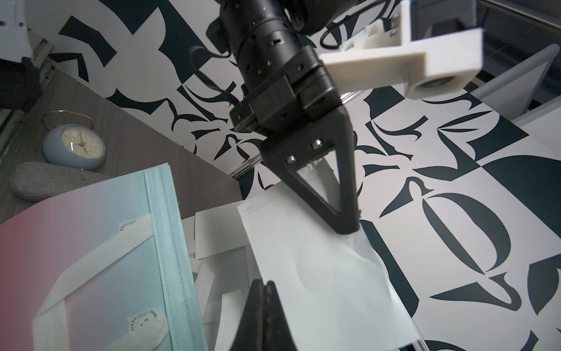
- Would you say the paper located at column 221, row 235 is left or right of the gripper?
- Left.
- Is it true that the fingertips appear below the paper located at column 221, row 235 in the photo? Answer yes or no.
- Yes.
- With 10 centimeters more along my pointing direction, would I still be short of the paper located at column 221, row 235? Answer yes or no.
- Yes.
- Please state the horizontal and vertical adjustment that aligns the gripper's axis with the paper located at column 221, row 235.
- 9.2 centimeters to the left; 16.1 centimeters down.
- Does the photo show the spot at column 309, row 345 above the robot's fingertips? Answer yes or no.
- No.
